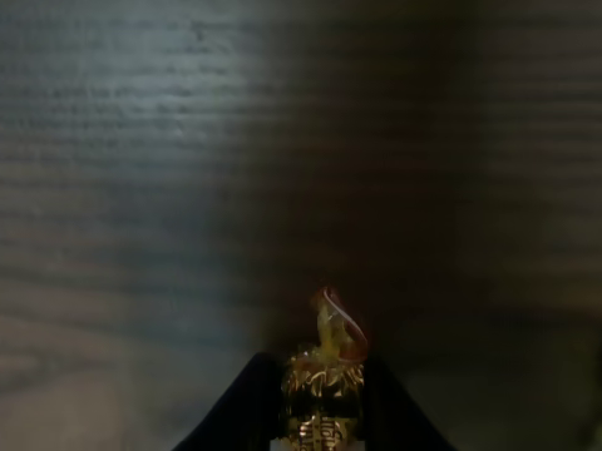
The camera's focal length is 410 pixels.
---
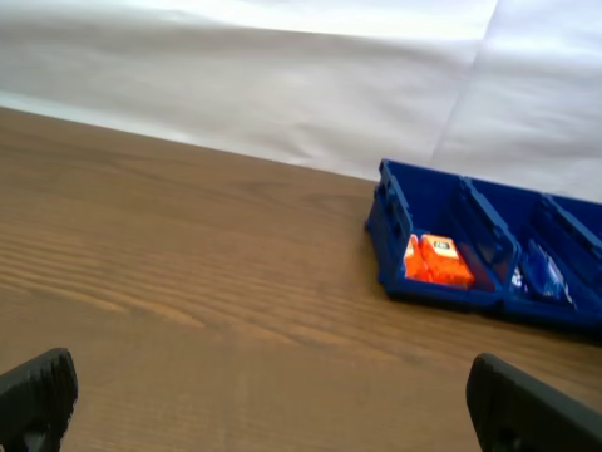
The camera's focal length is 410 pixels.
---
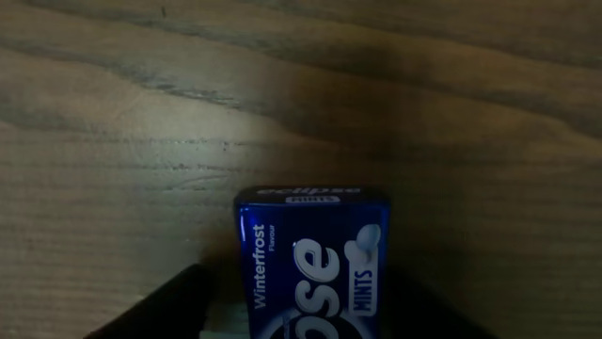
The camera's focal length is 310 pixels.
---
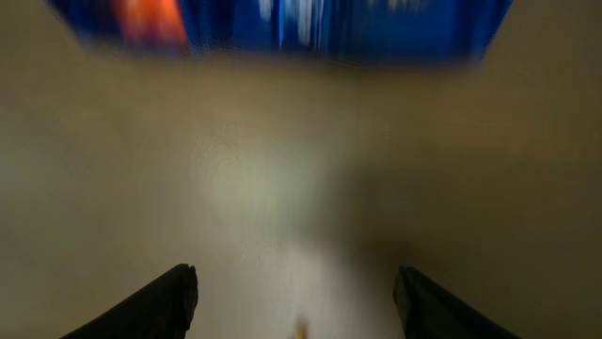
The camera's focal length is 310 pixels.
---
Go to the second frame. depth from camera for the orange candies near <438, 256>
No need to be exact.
411 mm
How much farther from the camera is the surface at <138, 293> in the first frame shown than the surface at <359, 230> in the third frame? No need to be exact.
21 mm
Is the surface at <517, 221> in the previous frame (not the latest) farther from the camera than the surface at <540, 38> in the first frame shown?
Yes
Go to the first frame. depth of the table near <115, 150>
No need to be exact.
89 mm
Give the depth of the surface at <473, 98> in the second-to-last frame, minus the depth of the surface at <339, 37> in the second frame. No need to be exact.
-430 mm
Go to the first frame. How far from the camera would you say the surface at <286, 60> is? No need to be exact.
82 mm
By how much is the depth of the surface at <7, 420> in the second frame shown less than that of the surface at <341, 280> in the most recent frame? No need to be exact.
185 mm
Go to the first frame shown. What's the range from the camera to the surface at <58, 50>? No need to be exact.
84 mm
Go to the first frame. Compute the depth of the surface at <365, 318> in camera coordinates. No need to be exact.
93 mm
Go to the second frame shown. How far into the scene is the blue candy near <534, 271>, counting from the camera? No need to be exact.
423 mm
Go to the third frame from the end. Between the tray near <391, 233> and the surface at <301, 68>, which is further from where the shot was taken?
The surface at <301, 68>
